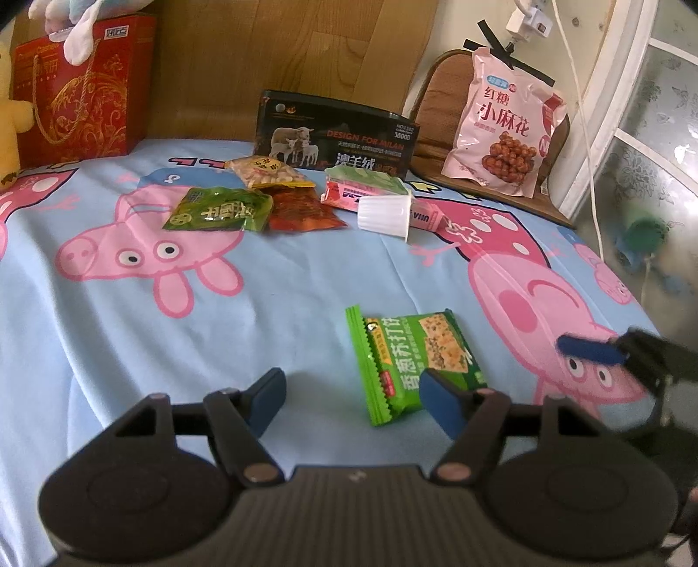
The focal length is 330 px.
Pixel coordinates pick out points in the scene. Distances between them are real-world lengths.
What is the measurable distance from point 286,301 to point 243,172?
0.166 meters

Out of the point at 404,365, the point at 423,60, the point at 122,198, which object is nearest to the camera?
the point at 404,365

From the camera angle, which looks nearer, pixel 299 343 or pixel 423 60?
pixel 299 343

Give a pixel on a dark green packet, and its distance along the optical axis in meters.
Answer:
(216, 210), 0.236 meters

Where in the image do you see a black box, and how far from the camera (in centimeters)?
(336, 135), 34.8 centimeters

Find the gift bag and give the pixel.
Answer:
(83, 92)

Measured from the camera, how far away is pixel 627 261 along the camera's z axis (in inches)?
19.65

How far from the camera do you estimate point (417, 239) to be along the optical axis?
292mm

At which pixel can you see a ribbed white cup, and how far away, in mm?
[385,214], 266 mm

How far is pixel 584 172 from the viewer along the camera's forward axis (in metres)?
0.562

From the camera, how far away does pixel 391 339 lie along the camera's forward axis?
0.576 ft

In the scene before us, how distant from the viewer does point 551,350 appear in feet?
0.750

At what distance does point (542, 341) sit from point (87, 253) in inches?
14.20

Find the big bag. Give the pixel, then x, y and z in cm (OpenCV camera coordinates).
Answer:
(502,131), at (22.8, -26.3, 42.4)

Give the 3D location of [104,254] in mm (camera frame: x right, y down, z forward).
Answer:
(-182, -32, 180)

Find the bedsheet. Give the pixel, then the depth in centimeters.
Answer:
(284, 314), 19.0 centimeters

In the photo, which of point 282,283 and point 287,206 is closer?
point 282,283

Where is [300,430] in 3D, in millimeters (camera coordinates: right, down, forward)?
(-26, 61, 140)

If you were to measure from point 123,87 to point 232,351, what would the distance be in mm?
372

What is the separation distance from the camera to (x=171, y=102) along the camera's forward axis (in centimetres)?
36.6

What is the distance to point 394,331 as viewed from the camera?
17.9 centimetres

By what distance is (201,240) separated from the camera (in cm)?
21.8

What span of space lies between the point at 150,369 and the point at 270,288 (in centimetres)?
9.2
